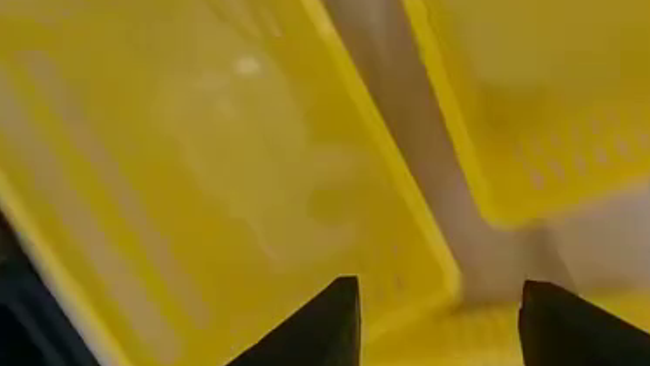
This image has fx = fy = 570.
**Where along the depth axis is point x=556, y=96, counting from the camera?
(a) 8.0 inches
(b) 17.2 inches**
a

**what is distance of point x=251, y=115 to the camera
(a) 0.9 inches
(b) 4.1 inches
(c) 8.7 inches
(d) 2.0 inches**
c

**Depth to point x=553, y=229, please.
(a) 14.0 inches
(b) 8.5 inches**
b

**What depth would a depth sensor at the camera report for point x=267, y=33?
(a) 12.3 inches
(b) 8.4 inches**
b

**Estimate the distance between the camera and point x=426, y=98.
(a) 16.5 inches
(b) 8.3 inches**
b

**How much distance separates the camera from point x=497, y=248?
(a) 8.7 inches
(b) 18.6 inches
(c) 39.6 inches
(d) 4.1 inches**
a

